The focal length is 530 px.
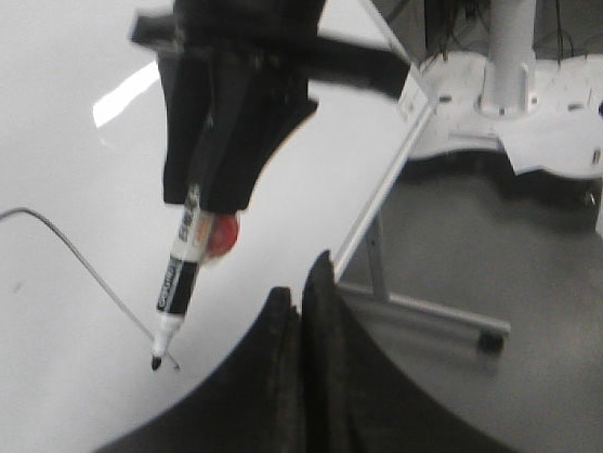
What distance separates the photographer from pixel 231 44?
0.214 metres

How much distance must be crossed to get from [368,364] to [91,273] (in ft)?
1.183

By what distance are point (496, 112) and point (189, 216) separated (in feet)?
6.502

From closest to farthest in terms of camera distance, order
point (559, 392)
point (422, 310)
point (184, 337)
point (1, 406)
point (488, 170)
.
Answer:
point (1, 406) → point (184, 337) → point (559, 392) → point (422, 310) → point (488, 170)

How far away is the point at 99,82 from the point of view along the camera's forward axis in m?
0.433

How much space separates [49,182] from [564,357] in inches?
48.78

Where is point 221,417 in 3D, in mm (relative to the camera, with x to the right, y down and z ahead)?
(-10, 24, 69)

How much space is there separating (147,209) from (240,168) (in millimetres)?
229

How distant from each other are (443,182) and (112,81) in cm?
156.5

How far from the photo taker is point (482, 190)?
1.792m

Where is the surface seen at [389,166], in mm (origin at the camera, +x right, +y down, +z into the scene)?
(118, -81, 710)

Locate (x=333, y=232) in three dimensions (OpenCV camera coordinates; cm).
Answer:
(3.6, 0.6, 58.5)

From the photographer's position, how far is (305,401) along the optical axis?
101mm

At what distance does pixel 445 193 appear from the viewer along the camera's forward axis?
5.942ft

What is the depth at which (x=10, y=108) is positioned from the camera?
39.2 centimetres

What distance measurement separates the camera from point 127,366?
0.404 metres

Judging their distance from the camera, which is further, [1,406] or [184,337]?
[184,337]

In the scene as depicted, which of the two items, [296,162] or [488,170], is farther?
[488,170]

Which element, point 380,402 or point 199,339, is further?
point 199,339

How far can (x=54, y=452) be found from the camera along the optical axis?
1.192 feet

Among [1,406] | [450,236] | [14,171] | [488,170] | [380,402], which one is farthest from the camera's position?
[488,170]

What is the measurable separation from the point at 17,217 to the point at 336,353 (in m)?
0.362

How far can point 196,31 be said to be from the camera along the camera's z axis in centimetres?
21.9
